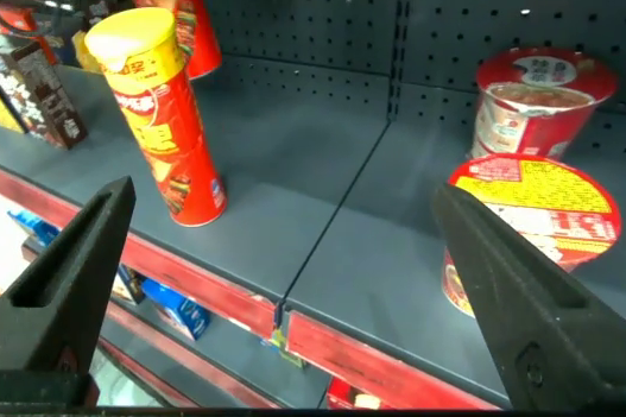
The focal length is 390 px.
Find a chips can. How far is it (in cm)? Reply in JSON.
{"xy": [132, 44], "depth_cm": 28.0}
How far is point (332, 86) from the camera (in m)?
0.52
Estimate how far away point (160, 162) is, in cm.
36.0
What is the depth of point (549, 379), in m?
0.07
